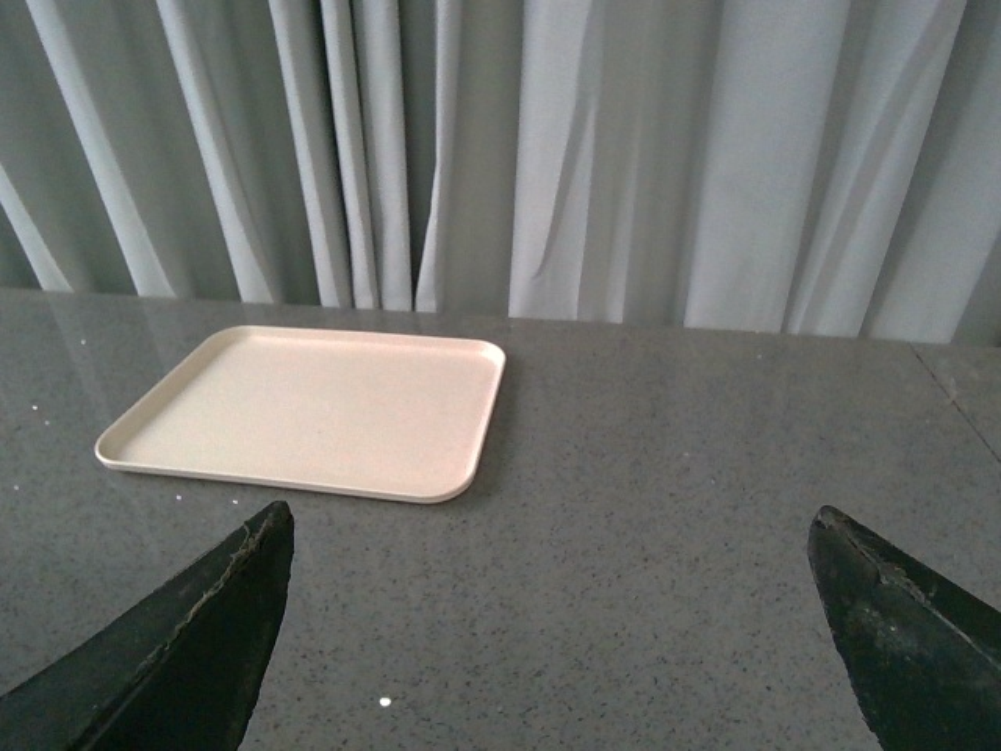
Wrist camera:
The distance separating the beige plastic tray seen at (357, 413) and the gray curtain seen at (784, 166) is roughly 44 centimeters.
